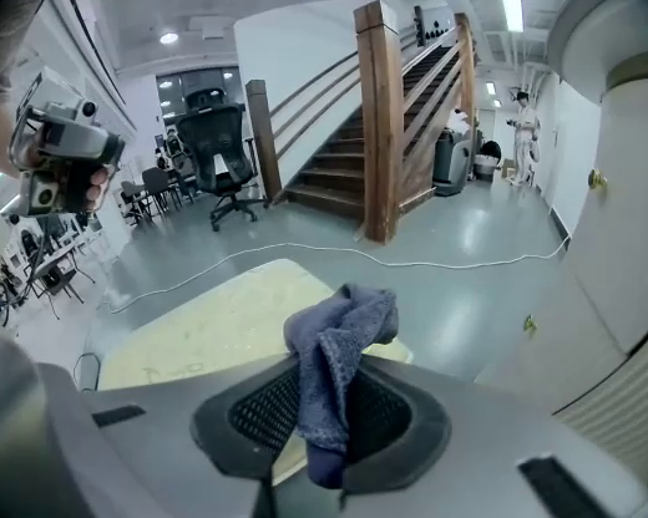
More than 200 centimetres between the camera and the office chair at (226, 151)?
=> No
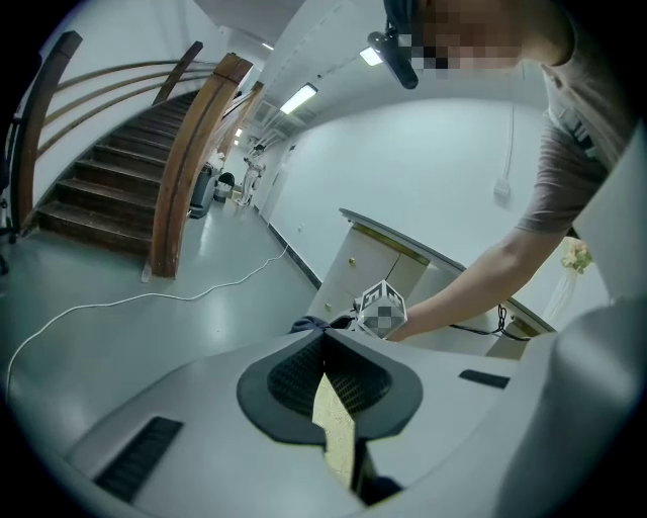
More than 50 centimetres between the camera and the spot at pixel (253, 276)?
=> Yes
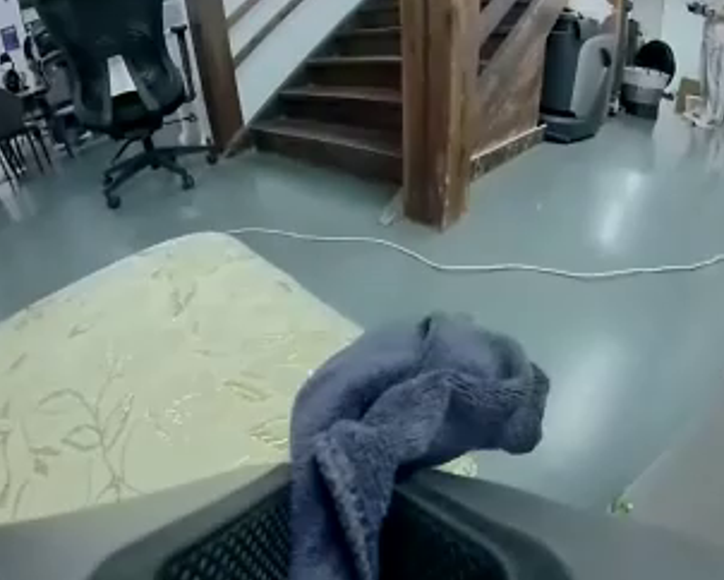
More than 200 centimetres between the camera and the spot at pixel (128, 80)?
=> No
